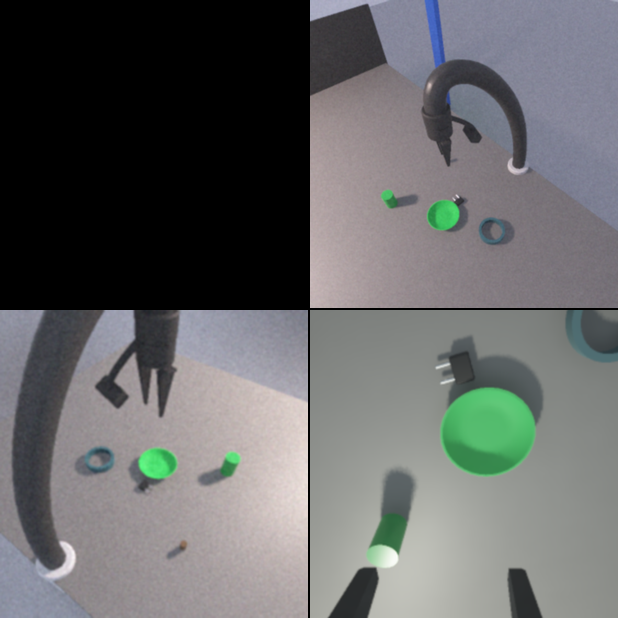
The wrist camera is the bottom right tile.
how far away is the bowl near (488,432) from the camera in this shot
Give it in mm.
380mm
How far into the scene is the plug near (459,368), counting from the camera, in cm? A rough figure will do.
33cm
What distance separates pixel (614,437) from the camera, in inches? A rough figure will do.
15in
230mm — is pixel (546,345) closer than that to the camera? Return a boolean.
False
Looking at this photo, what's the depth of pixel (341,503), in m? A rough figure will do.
0.45m
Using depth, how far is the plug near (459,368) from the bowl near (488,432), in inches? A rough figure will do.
4in
